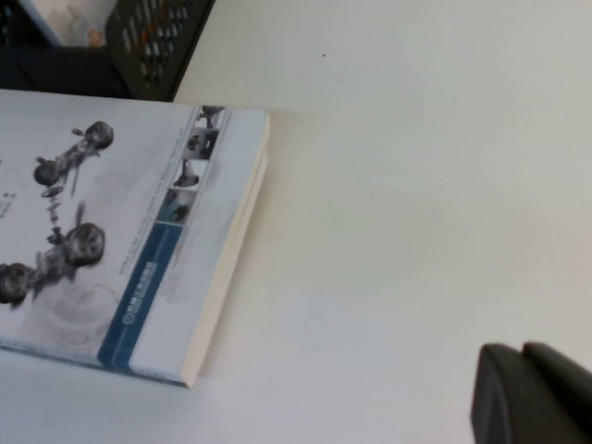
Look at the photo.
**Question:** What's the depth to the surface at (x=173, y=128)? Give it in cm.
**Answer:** 40.5 cm

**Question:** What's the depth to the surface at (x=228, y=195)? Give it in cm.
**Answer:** 37.1 cm

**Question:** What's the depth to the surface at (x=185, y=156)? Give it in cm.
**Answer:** 39.2 cm

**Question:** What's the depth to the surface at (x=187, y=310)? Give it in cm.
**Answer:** 33.5 cm

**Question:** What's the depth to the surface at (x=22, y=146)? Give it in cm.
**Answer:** 41.7 cm

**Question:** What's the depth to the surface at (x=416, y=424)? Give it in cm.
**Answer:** 32.8 cm

